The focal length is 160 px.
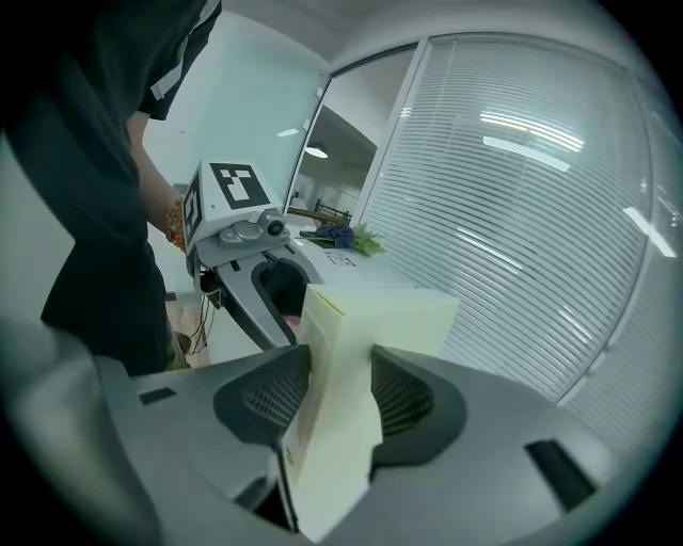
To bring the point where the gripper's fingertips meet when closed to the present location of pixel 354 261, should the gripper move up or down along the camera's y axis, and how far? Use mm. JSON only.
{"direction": "up", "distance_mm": 73}

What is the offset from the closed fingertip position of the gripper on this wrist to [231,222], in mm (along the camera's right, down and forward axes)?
(-93, -95, 18)

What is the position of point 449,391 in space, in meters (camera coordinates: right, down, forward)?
(0.044, 0.050, 0.049)

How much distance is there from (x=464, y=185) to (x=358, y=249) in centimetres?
44.6

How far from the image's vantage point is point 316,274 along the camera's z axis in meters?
0.191

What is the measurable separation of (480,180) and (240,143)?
1457mm

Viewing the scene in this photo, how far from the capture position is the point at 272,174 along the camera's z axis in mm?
1132

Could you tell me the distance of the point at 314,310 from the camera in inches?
4.29

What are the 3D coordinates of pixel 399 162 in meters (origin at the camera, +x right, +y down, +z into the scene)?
(0.246, -0.463, 0.602)

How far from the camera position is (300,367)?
9.8cm

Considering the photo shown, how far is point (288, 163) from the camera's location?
1.164 meters

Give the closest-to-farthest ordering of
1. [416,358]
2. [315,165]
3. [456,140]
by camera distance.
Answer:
[416,358]
[456,140]
[315,165]

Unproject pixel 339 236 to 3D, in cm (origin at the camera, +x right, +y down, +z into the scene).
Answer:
(-0.8, -9.7, 46.3)

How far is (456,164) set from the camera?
453 millimetres

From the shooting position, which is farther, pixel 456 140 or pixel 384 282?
pixel 456 140

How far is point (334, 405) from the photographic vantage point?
10.6 cm

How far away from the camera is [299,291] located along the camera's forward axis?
0.179 metres

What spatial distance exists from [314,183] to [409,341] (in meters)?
3.186

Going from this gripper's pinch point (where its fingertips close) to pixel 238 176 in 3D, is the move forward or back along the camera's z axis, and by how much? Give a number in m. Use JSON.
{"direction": "forward", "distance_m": 0.024}

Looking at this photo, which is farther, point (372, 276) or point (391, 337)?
point (372, 276)

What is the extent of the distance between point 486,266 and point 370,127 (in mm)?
2611

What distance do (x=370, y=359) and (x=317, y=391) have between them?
4.8 cm

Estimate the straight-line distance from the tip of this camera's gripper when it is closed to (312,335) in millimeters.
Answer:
16

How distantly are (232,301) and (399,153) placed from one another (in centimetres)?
80.1

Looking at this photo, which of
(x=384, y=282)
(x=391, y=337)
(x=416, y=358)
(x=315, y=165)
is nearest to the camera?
(x=416, y=358)

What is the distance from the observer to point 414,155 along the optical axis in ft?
1.822

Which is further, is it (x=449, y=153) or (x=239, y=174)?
(x=449, y=153)
